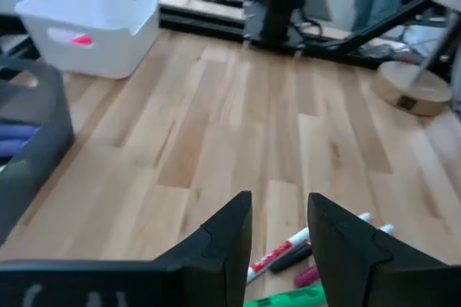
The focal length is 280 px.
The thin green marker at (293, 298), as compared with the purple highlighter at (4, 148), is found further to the right in the image.
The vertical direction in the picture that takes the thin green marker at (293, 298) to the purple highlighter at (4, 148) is up.
